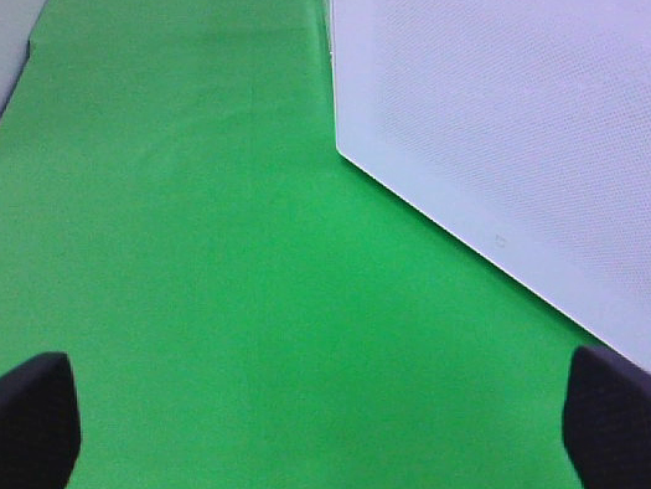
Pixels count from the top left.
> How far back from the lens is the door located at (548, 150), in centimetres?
36.1
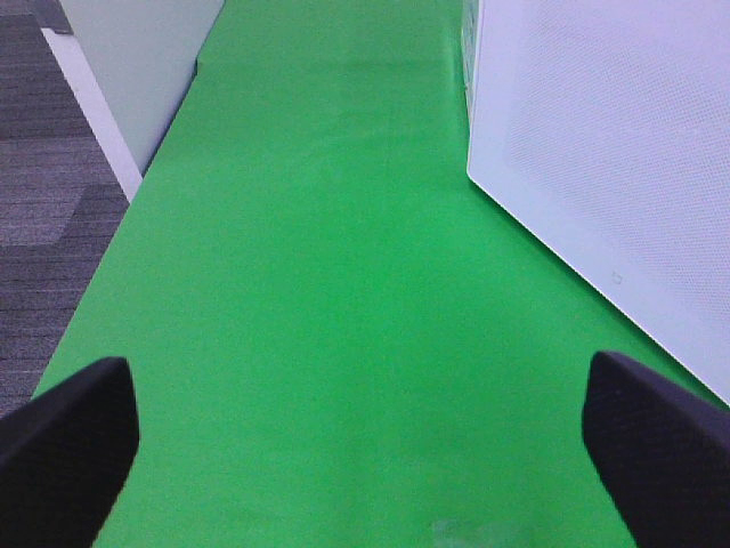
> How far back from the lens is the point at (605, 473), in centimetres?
11.4
